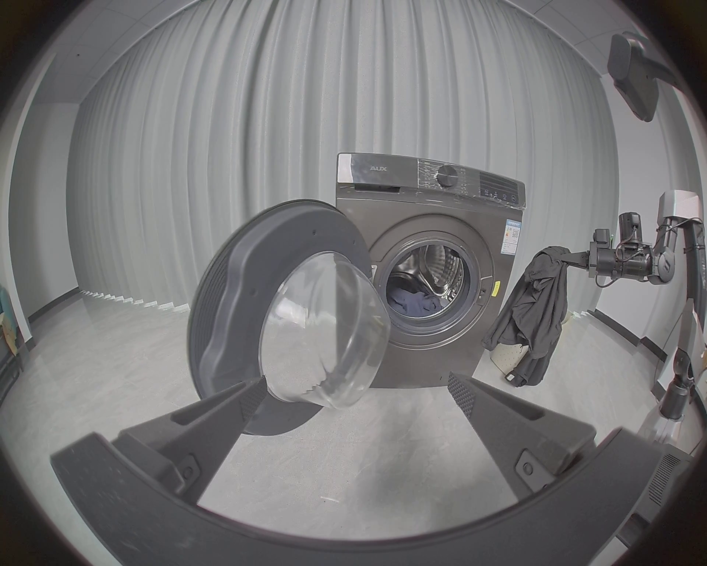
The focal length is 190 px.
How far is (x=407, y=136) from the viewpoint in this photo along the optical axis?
33.26 inches

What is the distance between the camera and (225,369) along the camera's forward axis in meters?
0.183

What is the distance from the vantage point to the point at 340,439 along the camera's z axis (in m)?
0.534

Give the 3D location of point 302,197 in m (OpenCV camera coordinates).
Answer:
(-0.280, -0.462, 0.980)

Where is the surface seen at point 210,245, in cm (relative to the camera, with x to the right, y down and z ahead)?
(-89.2, -22.9, 101.3)

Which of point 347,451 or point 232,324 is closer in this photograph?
point 232,324

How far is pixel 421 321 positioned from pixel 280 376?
22.24 inches

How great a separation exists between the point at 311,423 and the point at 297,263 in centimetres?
63.2

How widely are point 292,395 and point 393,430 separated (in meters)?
0.529

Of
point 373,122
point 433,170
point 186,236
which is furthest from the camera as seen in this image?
point 186,236

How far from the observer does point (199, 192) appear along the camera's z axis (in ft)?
2.952

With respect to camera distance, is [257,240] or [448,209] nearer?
[257,240]

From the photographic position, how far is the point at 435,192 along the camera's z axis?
1.537ft

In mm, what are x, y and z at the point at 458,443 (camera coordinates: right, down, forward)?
(369, 569, 495)

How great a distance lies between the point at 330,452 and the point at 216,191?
4.448 ft

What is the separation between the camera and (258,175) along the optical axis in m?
0.907

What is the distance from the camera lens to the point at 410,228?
521mm

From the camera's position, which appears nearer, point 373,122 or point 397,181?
point 397,181

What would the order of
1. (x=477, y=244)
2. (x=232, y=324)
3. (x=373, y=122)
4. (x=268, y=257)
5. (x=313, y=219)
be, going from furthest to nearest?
(x=373, y=122) → (x=477, y=244) → (x=313, y=219) → (x=268, y=257) → (x=232, y=324)

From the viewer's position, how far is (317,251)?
0.295m

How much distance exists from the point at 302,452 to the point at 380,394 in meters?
0.379

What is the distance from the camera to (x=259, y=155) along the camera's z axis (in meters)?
0.864

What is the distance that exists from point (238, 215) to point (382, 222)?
2.869 ft
